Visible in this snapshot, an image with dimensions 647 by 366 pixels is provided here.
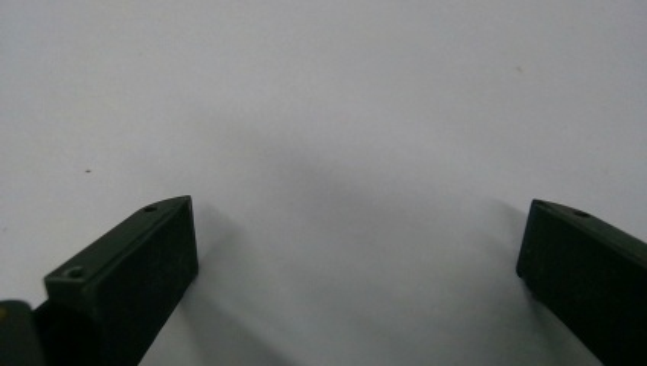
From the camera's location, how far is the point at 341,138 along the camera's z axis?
0.12 metres

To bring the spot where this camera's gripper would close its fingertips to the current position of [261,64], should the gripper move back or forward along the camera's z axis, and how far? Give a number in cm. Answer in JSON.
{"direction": "forward", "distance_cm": 2.0}

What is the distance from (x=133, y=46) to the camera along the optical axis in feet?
0.45

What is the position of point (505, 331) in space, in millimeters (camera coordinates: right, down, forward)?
(49, 40, 89)

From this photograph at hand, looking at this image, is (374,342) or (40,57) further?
(40,57)

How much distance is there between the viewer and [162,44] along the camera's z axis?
138 mm

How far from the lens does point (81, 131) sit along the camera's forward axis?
0.387 feet

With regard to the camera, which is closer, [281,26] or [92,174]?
[92,174]

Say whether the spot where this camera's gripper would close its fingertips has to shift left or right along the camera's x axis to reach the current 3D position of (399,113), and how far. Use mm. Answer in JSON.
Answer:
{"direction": "right", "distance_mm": 19}

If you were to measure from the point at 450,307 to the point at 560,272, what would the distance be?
30 mm

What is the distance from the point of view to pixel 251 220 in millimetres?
103

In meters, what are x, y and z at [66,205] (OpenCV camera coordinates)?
(-0.082, 0.007, 0.105)

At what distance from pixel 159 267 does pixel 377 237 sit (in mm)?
60

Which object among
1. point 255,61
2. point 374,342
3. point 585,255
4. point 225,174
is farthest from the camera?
point 255,61

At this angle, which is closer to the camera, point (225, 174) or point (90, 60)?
point (225, 174)

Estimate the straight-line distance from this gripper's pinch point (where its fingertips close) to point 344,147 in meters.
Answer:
0.02

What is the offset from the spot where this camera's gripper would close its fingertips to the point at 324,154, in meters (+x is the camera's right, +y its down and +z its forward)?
(-0.008, -0.016, 0.001)

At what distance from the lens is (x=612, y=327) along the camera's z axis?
61 mm

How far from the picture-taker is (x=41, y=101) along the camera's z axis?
0.12m

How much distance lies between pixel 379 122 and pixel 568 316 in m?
0.08

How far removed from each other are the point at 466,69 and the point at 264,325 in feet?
0.39

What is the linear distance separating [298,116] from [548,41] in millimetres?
111

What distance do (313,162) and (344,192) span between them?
0.01 metres

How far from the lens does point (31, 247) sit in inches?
3.90

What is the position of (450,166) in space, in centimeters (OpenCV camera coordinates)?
(4.3, -0.5, 11.1)

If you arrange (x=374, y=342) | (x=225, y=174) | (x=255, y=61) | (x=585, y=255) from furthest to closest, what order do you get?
(x=255, y=61) > (x=225, y=174) > (x=374, y=342) > (x=585, y=255)

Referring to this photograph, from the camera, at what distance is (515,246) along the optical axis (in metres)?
0.10
